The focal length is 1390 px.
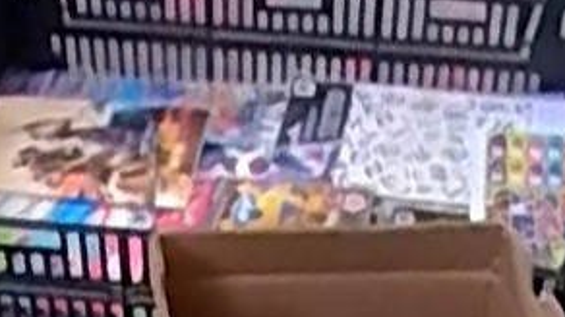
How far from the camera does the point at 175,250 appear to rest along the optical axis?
2.788 feet

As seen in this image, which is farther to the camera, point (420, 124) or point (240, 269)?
point (420, 124)

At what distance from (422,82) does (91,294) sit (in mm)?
407

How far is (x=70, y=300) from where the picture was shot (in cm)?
101.9

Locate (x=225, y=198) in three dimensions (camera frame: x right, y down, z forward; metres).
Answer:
(-0.047, 0.033, 1.156)

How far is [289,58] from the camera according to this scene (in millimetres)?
1275

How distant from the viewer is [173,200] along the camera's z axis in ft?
3.774

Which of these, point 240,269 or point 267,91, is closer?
point 240,269

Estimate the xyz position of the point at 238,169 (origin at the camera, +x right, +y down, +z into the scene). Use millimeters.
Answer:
(-37, 9, 1181)

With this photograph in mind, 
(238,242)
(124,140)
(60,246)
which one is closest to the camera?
(238,242)

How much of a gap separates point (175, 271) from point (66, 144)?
371mm

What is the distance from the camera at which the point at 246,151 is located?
1208mm

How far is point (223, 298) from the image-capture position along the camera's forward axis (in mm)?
901

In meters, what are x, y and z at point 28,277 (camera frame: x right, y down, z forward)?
(-0.186, 0.087, 1.014)

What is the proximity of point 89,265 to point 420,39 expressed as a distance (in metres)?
0.410

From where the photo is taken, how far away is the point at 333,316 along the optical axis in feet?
3.051

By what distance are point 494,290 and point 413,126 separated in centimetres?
33.2

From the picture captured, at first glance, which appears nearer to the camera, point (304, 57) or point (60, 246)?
point (60, 246)

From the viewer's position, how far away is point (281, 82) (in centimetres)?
128.0

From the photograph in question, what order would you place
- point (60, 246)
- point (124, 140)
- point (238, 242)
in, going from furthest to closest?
point (124, 140), point (60, 246), point (238, 242)

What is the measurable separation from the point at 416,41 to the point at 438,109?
2.52 inches

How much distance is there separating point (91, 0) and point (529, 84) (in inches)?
15.81

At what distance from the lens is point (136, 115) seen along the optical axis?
1.248m
